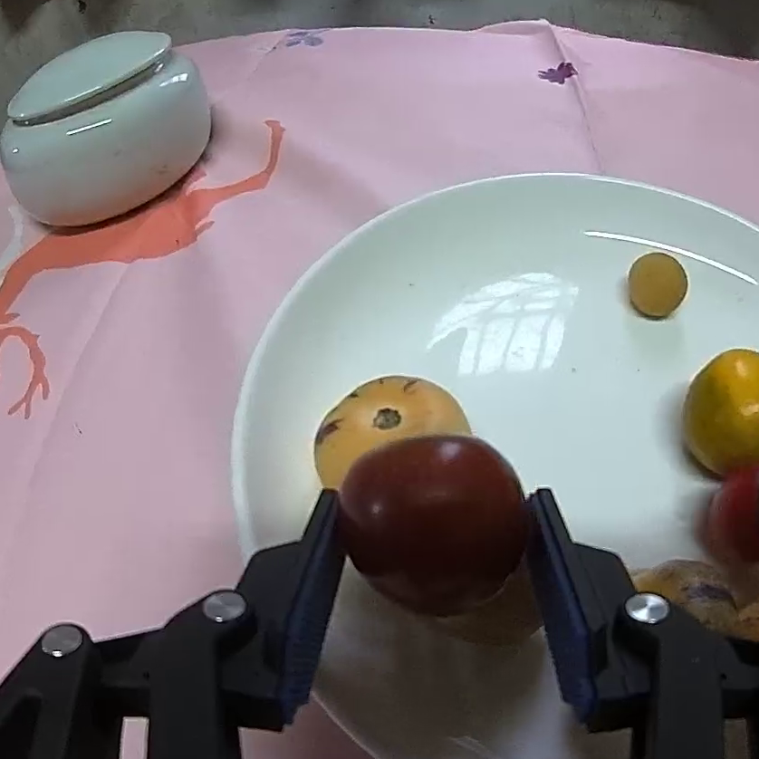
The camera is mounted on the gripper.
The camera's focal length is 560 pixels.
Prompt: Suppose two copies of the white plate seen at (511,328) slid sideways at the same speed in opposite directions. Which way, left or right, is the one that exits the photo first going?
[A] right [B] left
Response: A

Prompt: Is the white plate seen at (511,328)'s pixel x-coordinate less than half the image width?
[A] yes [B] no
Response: B

